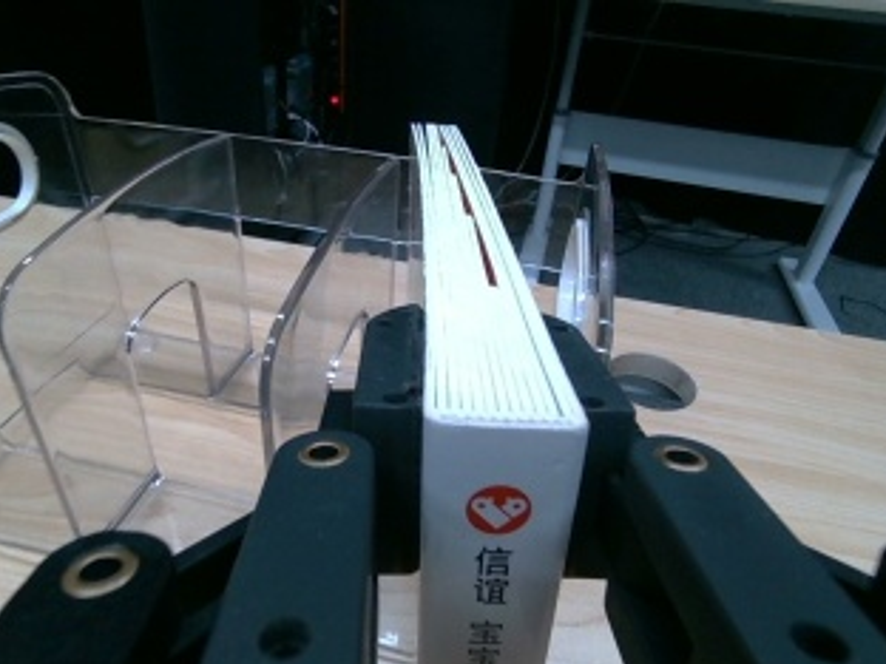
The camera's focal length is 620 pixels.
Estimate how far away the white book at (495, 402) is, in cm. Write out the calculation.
Real size ≈ 1.9 cm
Edges: (424, 403), (577, 401)
Size in the image = sqrt((577 - 424)^2 + (403 - 401)^2) = 153 px
Depth = focal length * real size / size in the image = 620 * 1.9 / 153 = 7.7 cm
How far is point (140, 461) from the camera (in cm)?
25.1
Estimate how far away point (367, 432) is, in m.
0.079
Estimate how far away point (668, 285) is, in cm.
173.6
